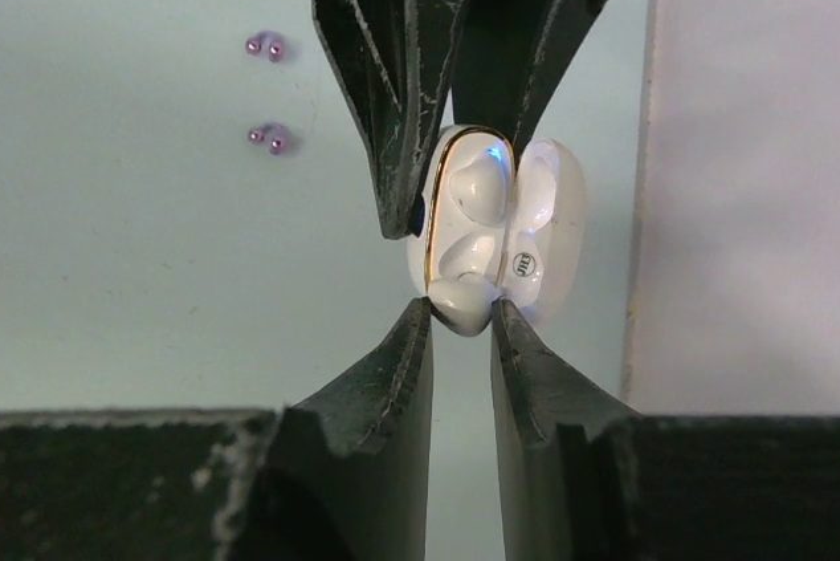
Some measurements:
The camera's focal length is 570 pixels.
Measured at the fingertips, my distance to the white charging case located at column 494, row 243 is 0.02 meters.
